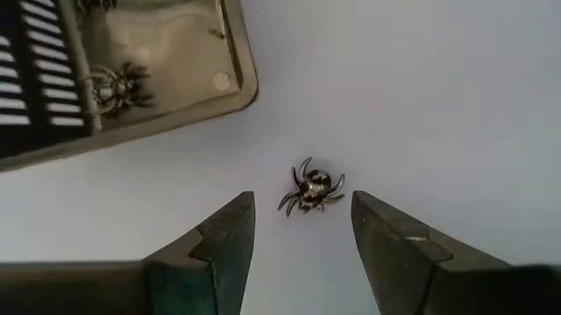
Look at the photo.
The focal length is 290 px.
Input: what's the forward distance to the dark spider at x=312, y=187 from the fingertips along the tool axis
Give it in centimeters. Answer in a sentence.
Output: In the gripper's forward direction, the gap from the tips to the dark spider at x=312, y=187 measures 3.0 cm.
